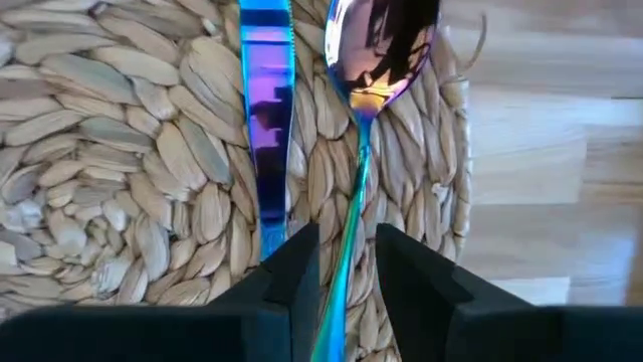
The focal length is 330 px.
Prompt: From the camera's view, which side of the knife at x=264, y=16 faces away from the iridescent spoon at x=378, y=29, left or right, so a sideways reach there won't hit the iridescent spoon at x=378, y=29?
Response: left

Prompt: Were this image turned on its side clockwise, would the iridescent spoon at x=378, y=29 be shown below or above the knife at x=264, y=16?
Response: below

